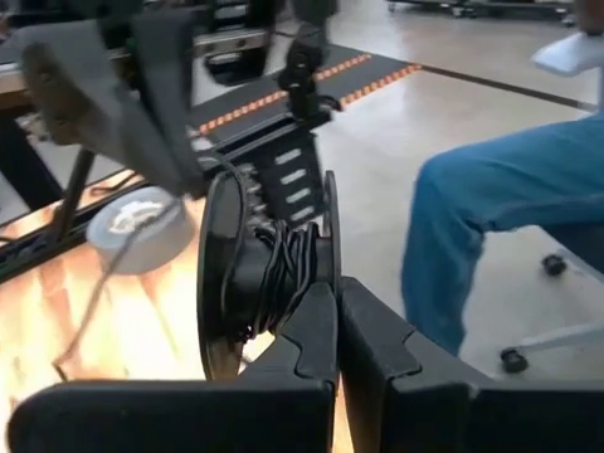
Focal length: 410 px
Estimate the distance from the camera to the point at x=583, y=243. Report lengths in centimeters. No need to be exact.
It's roughly 71 cm from the lens.
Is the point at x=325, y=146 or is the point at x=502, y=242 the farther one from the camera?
That would be the point at x=325, y=146.
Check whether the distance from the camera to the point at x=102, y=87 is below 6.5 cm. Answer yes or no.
No
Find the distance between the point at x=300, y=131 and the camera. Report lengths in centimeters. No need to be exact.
Depth: 73 cm.
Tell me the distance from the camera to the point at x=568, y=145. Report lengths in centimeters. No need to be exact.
Looks like 66 cm.
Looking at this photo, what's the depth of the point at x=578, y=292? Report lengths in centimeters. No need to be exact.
Roughly 122 cm from the viewpoint.
